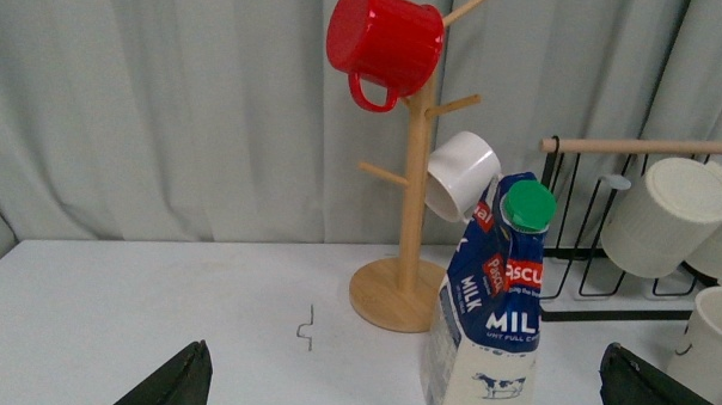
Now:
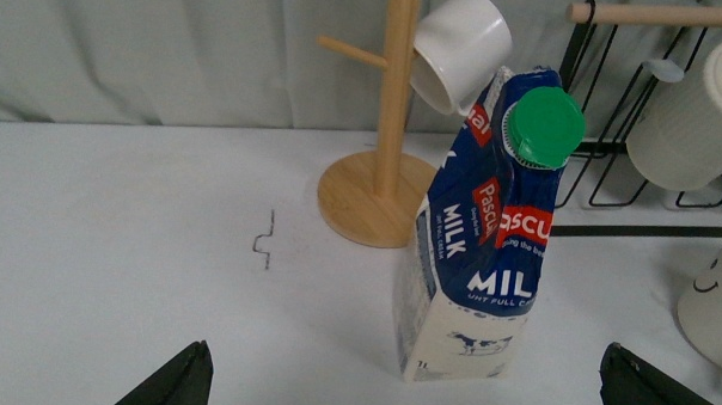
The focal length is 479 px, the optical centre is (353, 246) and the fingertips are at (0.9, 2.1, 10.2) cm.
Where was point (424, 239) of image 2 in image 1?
[448, 304]
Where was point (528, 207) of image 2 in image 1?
[525, 261]
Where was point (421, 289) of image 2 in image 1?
[448, 343]
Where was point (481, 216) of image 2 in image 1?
[491, 281]
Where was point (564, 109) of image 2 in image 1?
[540, 192]
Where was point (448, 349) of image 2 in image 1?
[474, 393]
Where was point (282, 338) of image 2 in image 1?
[328, 404]
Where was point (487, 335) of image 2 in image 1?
[504, 373]
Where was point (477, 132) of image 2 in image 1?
[482, 222]
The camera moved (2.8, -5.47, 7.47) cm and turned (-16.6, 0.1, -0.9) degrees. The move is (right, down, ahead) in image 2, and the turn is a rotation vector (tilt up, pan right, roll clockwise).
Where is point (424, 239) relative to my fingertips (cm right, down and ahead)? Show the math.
In image 1: (448, 304)
Lens distortion: small
Without the rotation = (448, 304) rotated by (16.6, -0.1, 0.9) degrees = (448, 166)
Parallax in y = 166 − 239 = -73 px
Pixels from centre = 166 − 246 = -80 px
Depth = (focal length × move down − pixels from centre × move ahead) ÷ parallax = (479 × (-5.47) − (-80) × 7.47) ÷ (-73) = (-2620.13 − (-597.6)) ÷ (-73) = -2022.53 ÷ (-73) = 27.7 cm
Right of the camera = (x − centre x) × depth ÷ focal length = (424 − 353) × 27.7 ÷ 479 = 4.1 cm
Down from the camera = (y − centre y) × depth ÷ focal length = (239 − 246) × 27.7 ÷ 479 = -0.4 cm
Offset = (right, down, depth) − fingertips = (4.1, -0.4, 27.7) − (0.9, 2.1, 10.2) = (3.2, -2.5, 17.5) cm
If I closed now, would that point be between the fingertips? no
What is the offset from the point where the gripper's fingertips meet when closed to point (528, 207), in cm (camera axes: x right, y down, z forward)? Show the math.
In image 1: (525, 261)
Lens distortion: small
Without the rotation = (525, 261) rotated by (16.6, -0.1, 0.9) degrees = (531, 122)
Parallax in y = 122 − 207 = -85 px
Pixels from centre = 122 − 246 = -124 px
Depth = (focal length × move down − pixels from centre × move ahead) ÷ parallax = (479 × (-5.47) − (-124) × 7.47) ÷ (-85) = (-2620.13 − (-926.28)) ÷ (-85) = -1693.85 ÷ (-85) = 19.9 cm
Right of the camera = (x − centre x) × depth ÷ focal length = (528 − 353) × 19.9 ÷ 479 = 7.3 cm
Down from the camera = (y − centre y) × depth ÷ focal length = (207 − 246) × 19.9 ÷ 479 = -1.6 cm
Offset = (right, down, depth) − fingertips = (7.3, -1.6, 19.9) − (0.9, 2.1, 10.2) = (6.4, -3.7, 9.7) cm
If I closed now, would that point be between the fingertips? no
